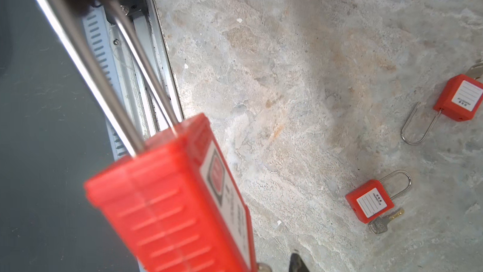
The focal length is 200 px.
To set a sponge in the opposite half of the image from the silver-headed key located at column 379, row 224, should the robot put it in the right or left half? Left.
Which way should the gripper drift, left or right, to steer clear of the padlock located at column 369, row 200? Left.
